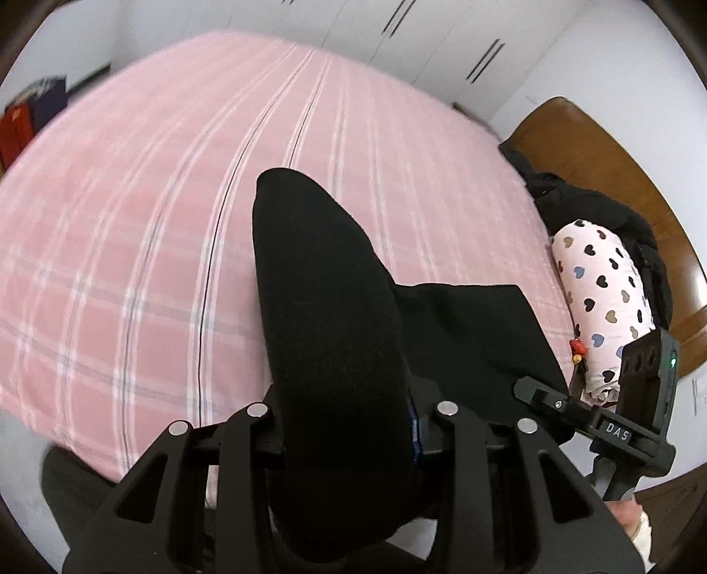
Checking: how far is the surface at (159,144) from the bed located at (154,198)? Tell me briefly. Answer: Straight line: 5.7 inches.
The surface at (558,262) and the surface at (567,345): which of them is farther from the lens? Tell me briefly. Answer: The surface at (558,262) lies farther out.
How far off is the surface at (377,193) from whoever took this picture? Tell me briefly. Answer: Approximately 19.3 inches.
